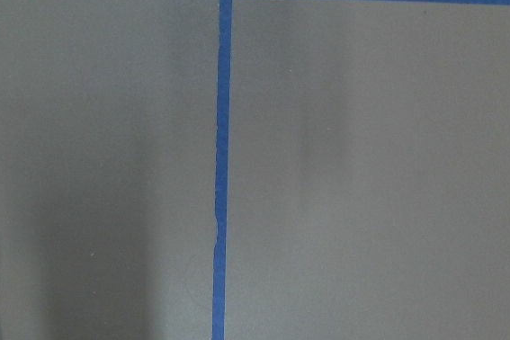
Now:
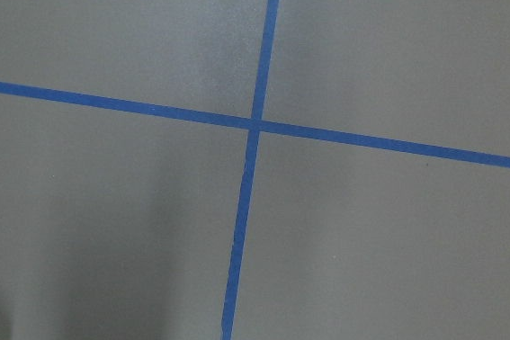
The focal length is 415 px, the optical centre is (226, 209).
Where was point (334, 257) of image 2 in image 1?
[328, 130]
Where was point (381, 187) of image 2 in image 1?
[375, 45]
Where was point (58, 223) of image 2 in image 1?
[24, 128]
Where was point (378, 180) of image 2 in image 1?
[371, 37]
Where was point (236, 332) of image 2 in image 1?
[231, 221]
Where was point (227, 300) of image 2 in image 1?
[218, 190]
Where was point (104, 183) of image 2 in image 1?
[67, 78]
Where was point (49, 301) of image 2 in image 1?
[30, 212]
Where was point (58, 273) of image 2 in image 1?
[35, 182]
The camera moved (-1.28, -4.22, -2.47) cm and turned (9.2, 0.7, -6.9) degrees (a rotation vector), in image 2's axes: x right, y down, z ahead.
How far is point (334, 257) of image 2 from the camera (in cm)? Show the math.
In image 1: (328, 130)
Lens distortion: small
Without the rotation = (328, 130) rotated by (-9.2, -0.7, 6.9) degrees = (326, 210)
Shift in y = 210 - 257 = -47 px
Pixels from centre = 210 - 209 = 1 px
Depth = (focal length * move down - pixels from centre * move ahead) / shift = (415 * (-4.22) - 1 * (-2.47)) / (-47) = (-1751.3 - (-2.47)) / (-47) = -1748.83 / (-47) = 37.2 cm
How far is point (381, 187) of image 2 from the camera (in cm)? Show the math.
In image 1: (375, 45)
Lens distortion: small
Without the rotation = (375, 45) rotated by (-9.2, -0.7, 6.9) degrees = (377, 136)
Shift in y = 136 - 187 = -51 px
Pixels from centre = 136 - 209 = -73 px
Depth = (focal length * move down - pixels from centre * move ahead) / shift = (415 * (-4.22) - (-73) * (-2.47)) / (-51) = (-1751.3 - 180.31) / (-51) = -1931.61 / (-51) = 37.9 cm
